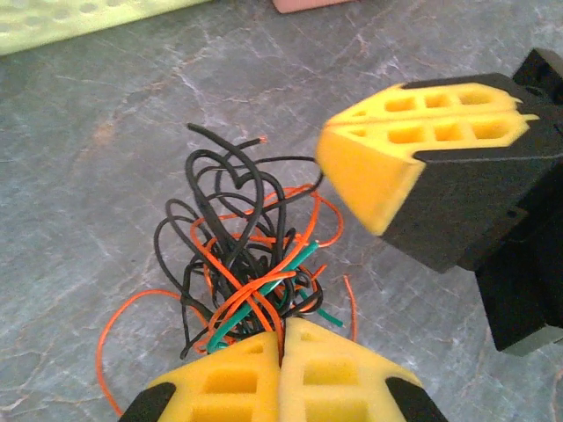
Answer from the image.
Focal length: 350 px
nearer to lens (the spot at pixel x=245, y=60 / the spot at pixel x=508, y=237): the spot at pixel x=508, y=237
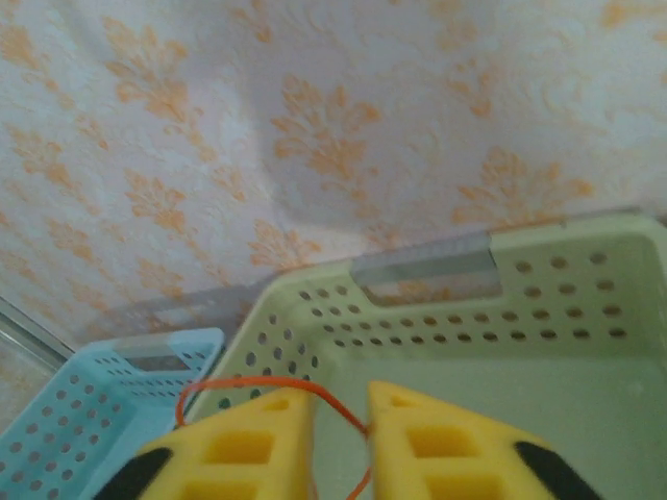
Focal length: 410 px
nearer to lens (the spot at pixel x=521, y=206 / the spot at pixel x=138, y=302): the spot at pixel x=521, y=206
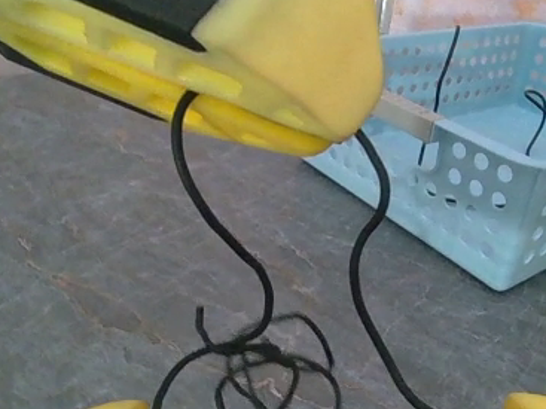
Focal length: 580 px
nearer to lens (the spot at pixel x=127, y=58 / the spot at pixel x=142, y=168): the spot at pixel x=127, y=58
